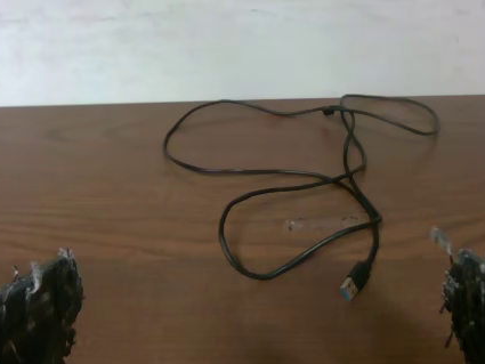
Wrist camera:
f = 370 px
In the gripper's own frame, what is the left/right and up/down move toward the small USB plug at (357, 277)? 81 mm right, 136 mm down
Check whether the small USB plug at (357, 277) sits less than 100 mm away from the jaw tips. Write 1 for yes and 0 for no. 0
